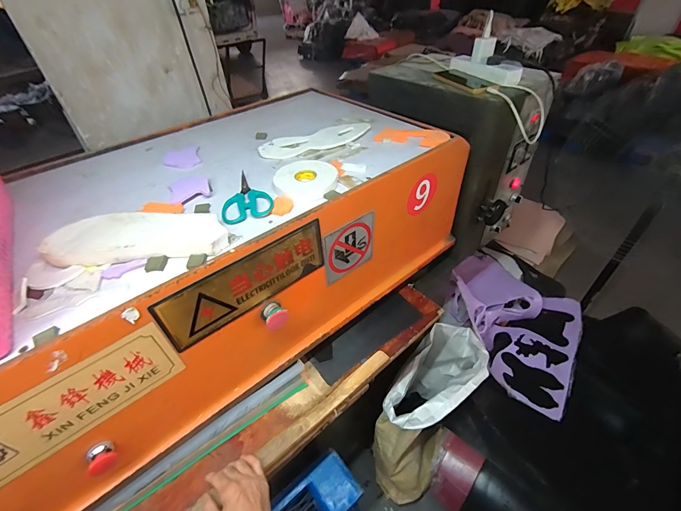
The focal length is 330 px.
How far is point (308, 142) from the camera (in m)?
0.748
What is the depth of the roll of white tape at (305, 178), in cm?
61.0
